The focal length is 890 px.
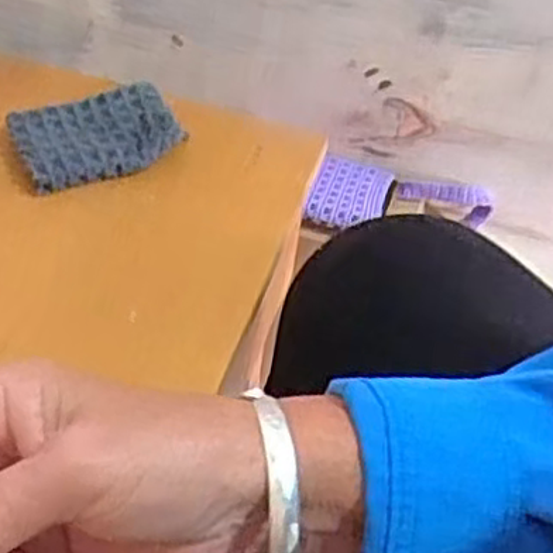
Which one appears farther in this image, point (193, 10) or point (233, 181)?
point (193, 10)

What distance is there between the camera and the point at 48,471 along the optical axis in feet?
0.875

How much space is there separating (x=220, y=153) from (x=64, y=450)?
0.360m

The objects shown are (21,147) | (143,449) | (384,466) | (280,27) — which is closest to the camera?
(143,449)

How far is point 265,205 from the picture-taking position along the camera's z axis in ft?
1.912

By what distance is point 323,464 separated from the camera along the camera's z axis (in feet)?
0.999

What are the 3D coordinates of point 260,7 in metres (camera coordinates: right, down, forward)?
(-0.015, -0.229, 0.754)

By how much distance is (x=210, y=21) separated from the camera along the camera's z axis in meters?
0.766

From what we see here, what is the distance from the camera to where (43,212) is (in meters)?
0.548

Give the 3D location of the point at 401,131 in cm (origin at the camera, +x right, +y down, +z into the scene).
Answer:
(10.8, -12.9, 80.5)

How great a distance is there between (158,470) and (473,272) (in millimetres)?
277

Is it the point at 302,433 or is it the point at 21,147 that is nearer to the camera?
the point at 302,433

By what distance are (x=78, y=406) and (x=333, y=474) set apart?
8.8cm

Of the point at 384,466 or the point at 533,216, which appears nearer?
the point at 384,466

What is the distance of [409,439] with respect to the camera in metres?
0.322

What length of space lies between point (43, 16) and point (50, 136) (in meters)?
0.287

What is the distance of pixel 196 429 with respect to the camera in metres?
0.292

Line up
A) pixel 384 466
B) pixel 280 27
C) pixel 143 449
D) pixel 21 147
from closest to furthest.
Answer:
pixel 143 449 → pixel 384 466 → pixel 21 147 → pixel 280 27

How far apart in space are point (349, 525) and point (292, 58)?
0.536 metres

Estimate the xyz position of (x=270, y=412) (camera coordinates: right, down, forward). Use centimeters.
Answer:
(-0.3, 4.7, 31.1)

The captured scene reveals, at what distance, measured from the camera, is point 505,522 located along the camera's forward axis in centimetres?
31.8

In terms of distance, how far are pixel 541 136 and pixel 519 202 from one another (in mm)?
63

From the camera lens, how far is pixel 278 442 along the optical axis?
0.992 ft
